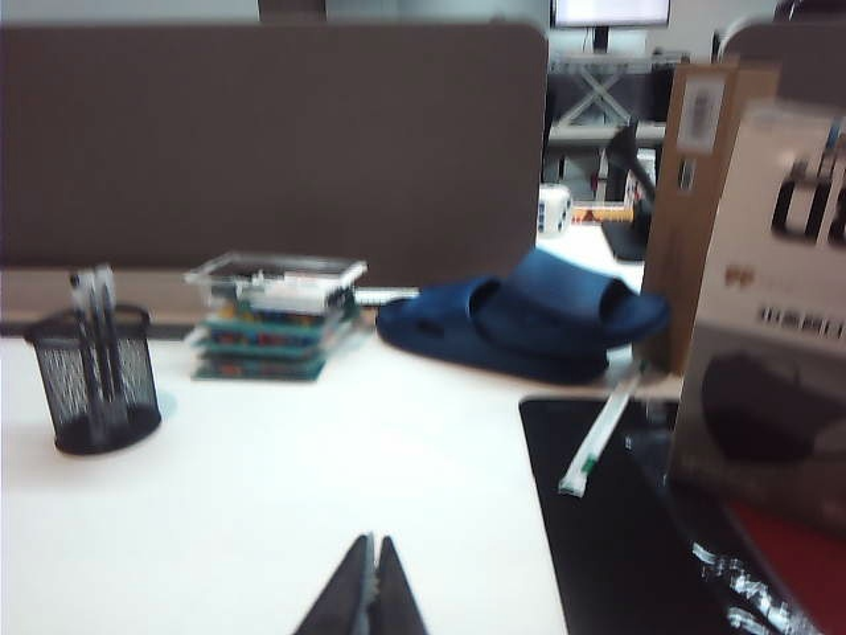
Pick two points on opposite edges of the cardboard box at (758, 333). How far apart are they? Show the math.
Actual size: about 26.0 cm
Edge pixels: (758, 106), (758, 503)
Apparent size = 503 - 106 = 397 px
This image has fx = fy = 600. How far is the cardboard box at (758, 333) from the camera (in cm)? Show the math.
Depth = focal length * actual size / apparent size = 600 * 26.0 / 397 = 39.3 cm
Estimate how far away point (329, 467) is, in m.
0.477
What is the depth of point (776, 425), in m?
0.392
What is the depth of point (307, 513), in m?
0.425
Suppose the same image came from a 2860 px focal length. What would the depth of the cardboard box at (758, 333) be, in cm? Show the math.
Depth = focal length * actual size / apparent size = 2860 * 26.0 / 397 = 187.3 cm
